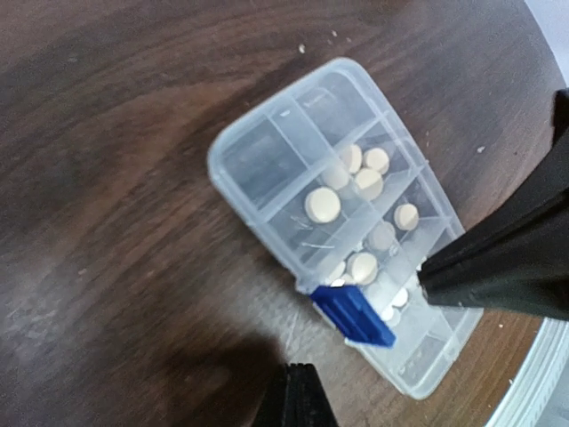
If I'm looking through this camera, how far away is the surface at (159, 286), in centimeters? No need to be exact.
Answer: Somewhere near 9 centimeters.
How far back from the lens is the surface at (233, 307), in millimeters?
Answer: 96 millimeters, roughly.
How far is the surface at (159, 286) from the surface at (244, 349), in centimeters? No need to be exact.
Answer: It comes to 4 centimeters.
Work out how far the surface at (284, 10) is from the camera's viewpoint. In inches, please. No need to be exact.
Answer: It's 4 inches away.
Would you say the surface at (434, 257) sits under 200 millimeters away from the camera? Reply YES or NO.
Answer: YES
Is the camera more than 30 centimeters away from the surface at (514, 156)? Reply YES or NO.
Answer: NO
